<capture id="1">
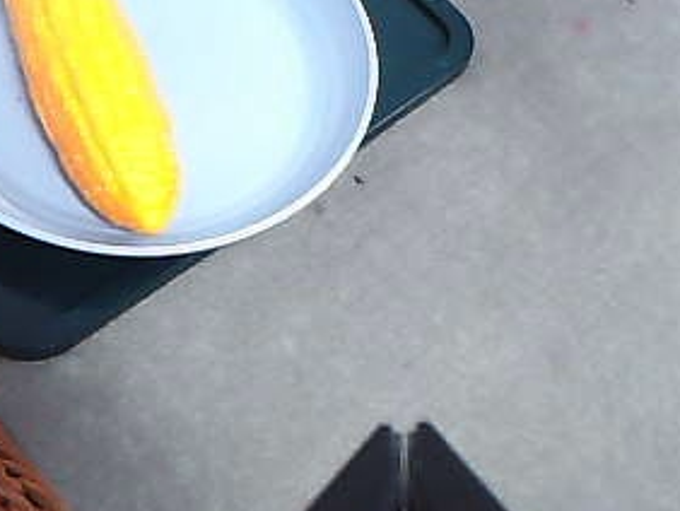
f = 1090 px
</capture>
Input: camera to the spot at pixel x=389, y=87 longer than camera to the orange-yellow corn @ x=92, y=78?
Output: Yes
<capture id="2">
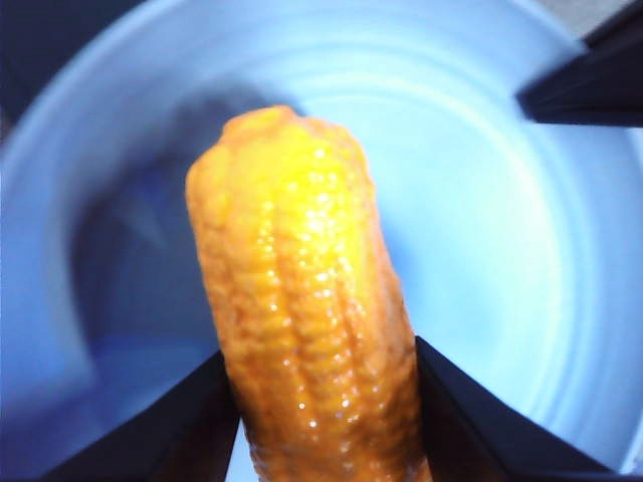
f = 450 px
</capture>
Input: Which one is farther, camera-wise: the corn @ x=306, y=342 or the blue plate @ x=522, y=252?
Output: The blue plate
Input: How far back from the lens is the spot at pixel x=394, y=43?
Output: 149 millimetres
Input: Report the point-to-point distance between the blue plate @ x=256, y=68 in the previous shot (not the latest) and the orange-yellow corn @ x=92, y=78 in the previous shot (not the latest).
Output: 86 millimetres
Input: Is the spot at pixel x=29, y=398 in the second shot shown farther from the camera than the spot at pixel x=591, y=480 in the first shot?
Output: No
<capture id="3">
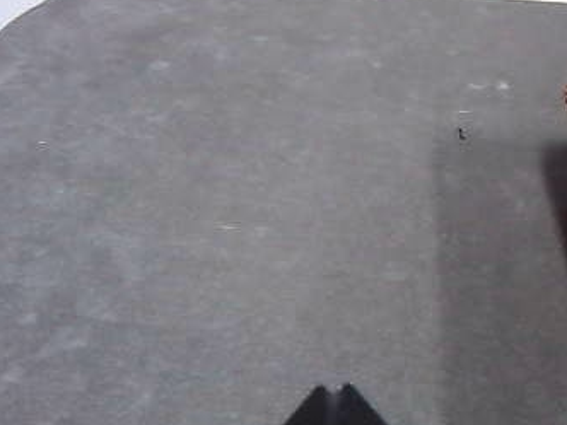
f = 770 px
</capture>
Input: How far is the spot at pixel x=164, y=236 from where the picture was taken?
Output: 374 millimetres
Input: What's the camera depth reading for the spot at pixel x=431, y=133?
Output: 467 millimetres
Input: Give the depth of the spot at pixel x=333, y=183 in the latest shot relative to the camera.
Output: 417 millimetres
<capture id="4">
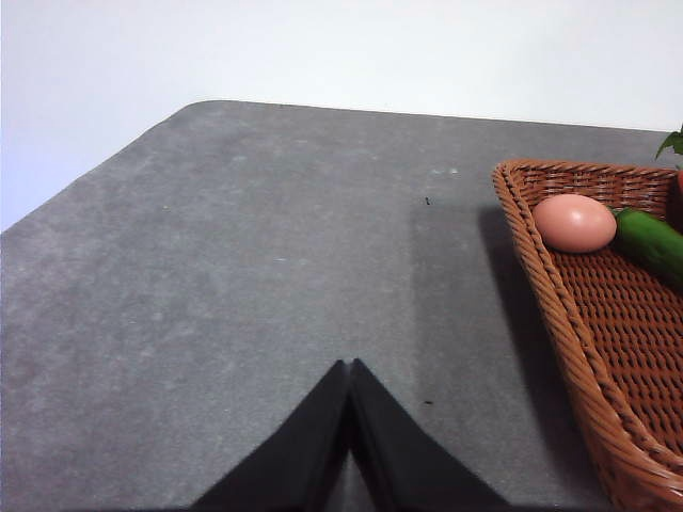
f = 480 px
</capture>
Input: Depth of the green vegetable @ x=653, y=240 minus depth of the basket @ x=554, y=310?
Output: 107 millimetres
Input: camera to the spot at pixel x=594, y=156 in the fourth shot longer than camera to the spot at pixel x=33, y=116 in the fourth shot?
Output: No
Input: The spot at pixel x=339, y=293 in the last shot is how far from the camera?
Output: 345 millimetres
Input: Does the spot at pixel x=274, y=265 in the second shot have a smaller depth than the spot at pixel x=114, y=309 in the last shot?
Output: Yes
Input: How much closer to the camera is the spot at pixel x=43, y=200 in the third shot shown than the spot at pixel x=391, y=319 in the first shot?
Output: 61 millimetres
